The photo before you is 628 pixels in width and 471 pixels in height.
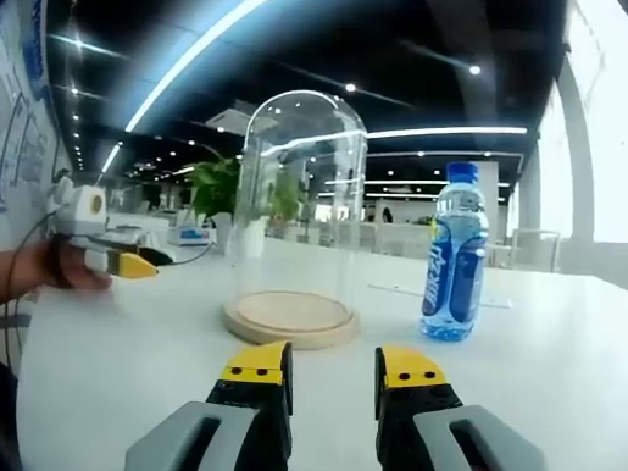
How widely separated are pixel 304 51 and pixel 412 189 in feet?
10.828

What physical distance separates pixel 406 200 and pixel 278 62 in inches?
134.87

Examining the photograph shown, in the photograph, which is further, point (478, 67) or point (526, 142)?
point (526, 142)

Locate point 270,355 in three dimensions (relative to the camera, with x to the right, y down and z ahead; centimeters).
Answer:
(-1.7, 4.5, 8.9)

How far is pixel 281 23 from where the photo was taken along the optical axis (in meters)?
2.000

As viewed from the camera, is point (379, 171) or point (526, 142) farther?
point (379, 171)

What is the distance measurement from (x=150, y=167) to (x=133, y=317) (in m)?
5.618

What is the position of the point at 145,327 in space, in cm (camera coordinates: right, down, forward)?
(-17.4, 9.6, 21.2)

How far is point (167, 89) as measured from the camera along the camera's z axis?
3.062m

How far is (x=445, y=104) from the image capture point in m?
2.954

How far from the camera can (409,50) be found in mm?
2160

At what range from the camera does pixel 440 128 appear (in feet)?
11.268

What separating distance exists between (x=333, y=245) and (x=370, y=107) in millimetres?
3750

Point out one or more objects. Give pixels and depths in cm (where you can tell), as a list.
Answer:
- table [568, 360]
- clear glass dome cover [300, 208]
- blue Mizone bottle [454, 269]: 24.6 cm

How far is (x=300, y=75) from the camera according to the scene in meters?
2.879

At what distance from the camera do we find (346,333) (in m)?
0.261

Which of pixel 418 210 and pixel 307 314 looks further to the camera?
pixel 418 210

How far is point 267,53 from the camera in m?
2.484
